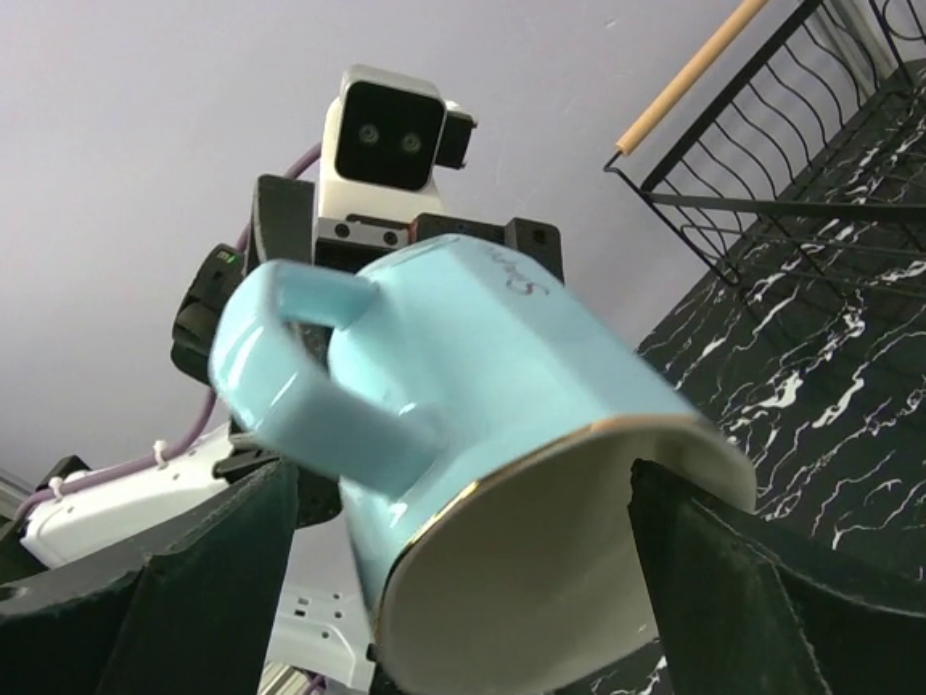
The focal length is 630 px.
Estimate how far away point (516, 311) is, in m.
0.133
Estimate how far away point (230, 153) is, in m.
0.646
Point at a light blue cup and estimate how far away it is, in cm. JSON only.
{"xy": [483, 419], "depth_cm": 11.1}
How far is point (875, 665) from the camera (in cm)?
5.8
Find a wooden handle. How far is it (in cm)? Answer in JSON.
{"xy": [676, 84], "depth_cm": 62.7}
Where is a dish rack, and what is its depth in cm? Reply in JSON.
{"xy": [804, 172], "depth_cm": 73.1}
